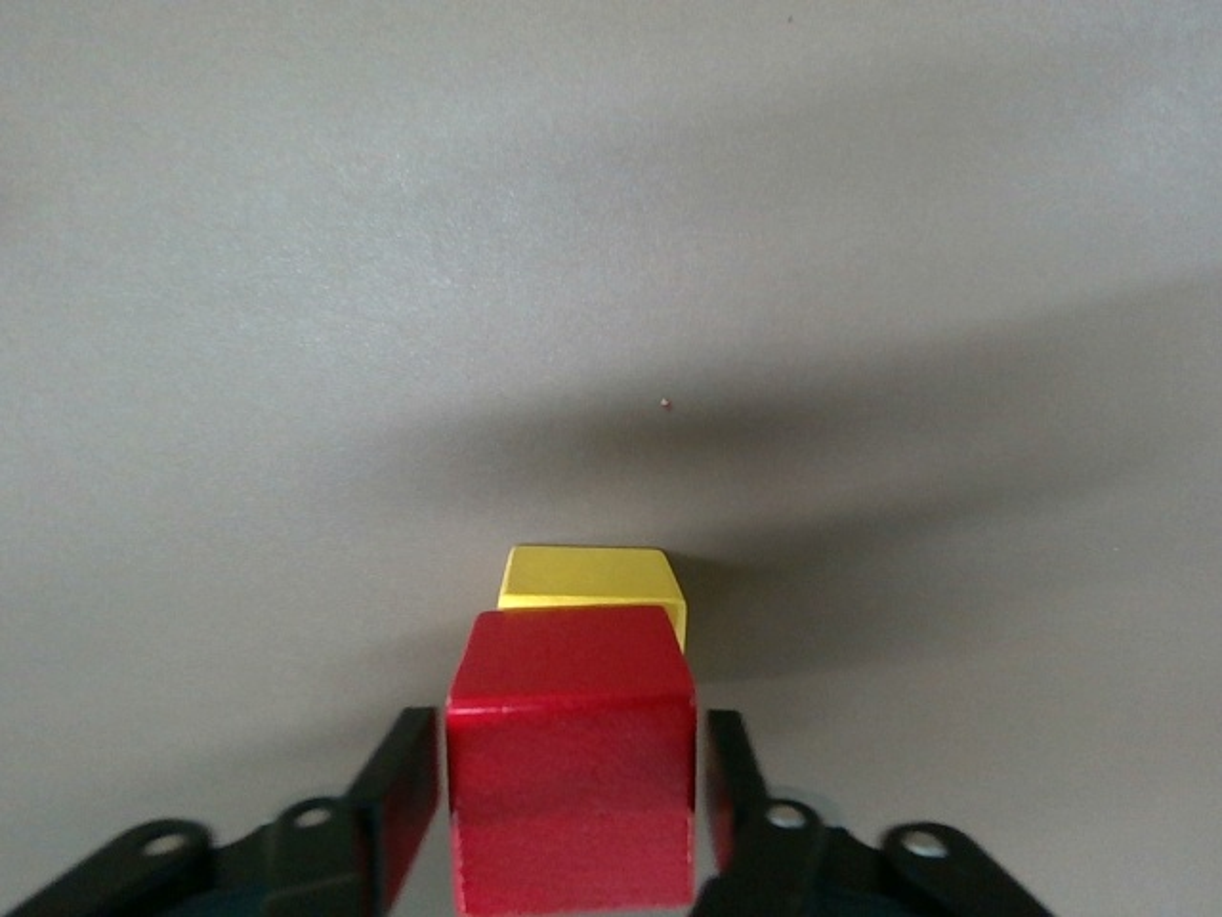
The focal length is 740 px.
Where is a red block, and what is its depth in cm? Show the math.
Position in the image: (569, 765)
Endpoints: (448, 766), (695, 757)
Size in the image = sqrt((695 - 448)^2 + (766 - 757)^2) = 247 px
Actual size: about 4.8 cm
Depth = focal length * actual size / size in the image = 740 * 4.8 / 247 = 14.4 cm
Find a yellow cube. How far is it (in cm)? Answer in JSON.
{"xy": [590, 574], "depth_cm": 21.2}
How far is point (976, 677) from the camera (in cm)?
26.1
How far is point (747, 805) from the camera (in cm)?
11.9
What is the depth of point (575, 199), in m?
0.221
